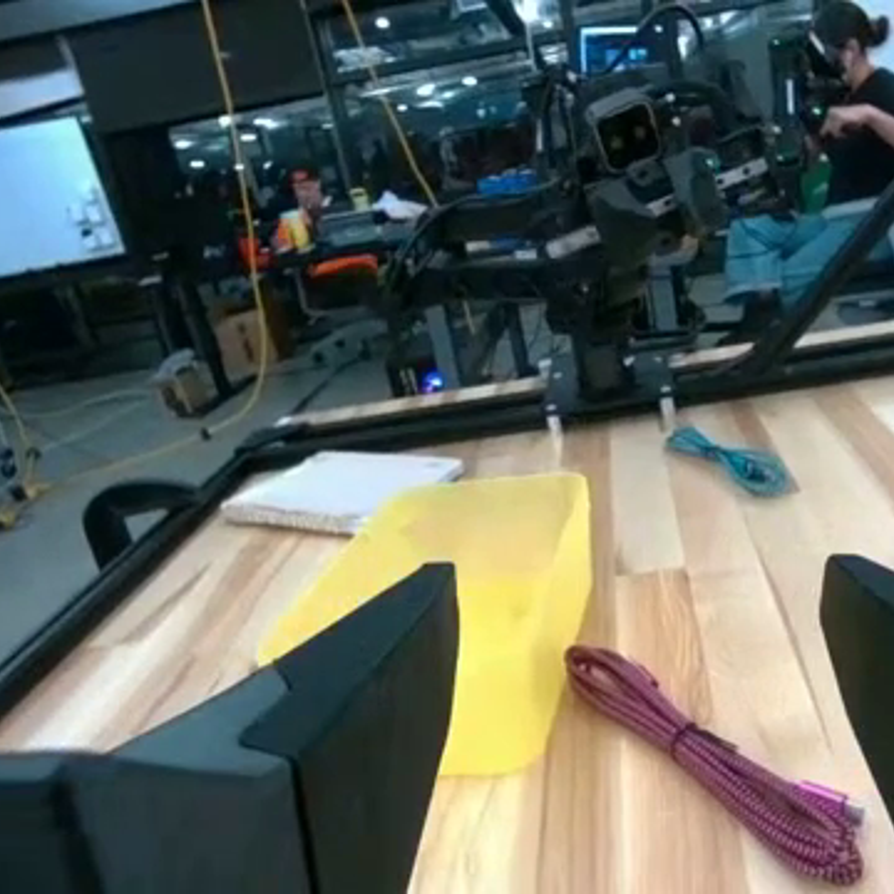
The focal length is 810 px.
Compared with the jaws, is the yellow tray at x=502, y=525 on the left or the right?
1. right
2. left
2

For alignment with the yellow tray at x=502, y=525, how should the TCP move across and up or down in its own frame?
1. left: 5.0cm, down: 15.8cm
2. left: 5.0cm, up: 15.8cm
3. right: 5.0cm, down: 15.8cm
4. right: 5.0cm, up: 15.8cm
1

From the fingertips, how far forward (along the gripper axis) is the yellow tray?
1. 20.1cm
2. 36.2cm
2

